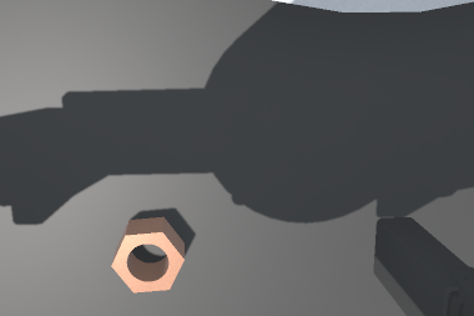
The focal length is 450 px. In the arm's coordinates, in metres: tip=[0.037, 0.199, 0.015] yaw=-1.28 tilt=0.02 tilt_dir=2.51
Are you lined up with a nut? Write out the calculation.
Nut: pixel (146, 271)
Spot straight below the gripper: (181, 215)
Error right in the picture ≈ -0.011 m
Error up in the picture ≈ -0.016 m
Picture right, in the arm's axes = (cos(yaw), sin(yaw)) = (cos(-1.28), sin(-1.28)) = (0.287, -0.958)
Picture up, in the arm's axes = (-sin(yaw), cos(yaw)) = (0.958, 0.287)
Move = error right * picture right + error up * picture up = -0.011 * (0.287, -0.958) + (-0.016) * (0.958, 0.287) = (-0.018, 0.006) m
Goal = tip + move = (0.037, 0.199) + (-0.018, 0.006) = (0.019, 0.205) m
Distance to move = sqrt((-0.018)^2 + 0.006^2) = 0.019 m
Lined up (within 0.02 m)? 0.019 < 0.02, so yes
